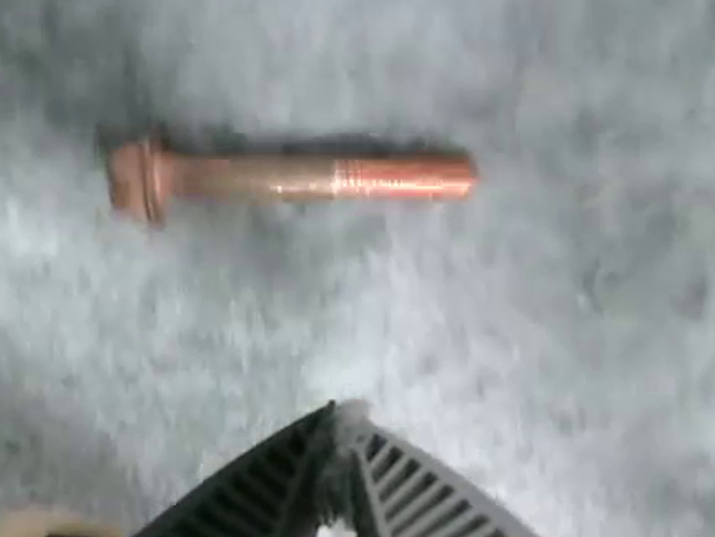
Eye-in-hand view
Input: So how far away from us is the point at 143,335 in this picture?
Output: 0.174 m
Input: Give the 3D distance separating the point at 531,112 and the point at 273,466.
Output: 0.090 m
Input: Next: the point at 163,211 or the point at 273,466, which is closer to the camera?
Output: The point at 273,466
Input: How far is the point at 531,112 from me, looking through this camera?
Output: 0.157 m
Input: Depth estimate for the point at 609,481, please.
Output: 0.183 m
